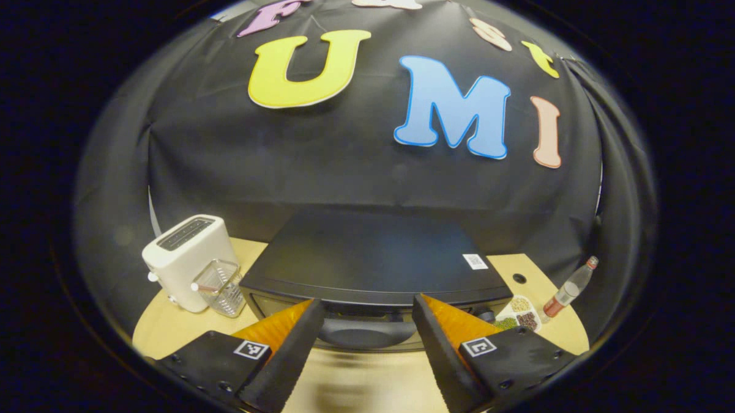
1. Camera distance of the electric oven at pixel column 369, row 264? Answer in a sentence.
The electric oven at pixel column 369, row 264 is at a depth of 0.233m.
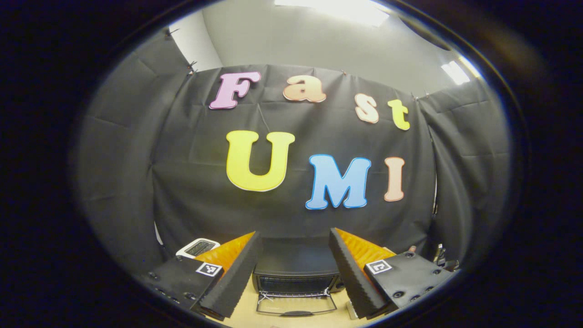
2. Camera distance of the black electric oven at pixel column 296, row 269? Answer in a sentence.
The black electric oven at pixel column 296, row 269 is at a depth of 0.364m.
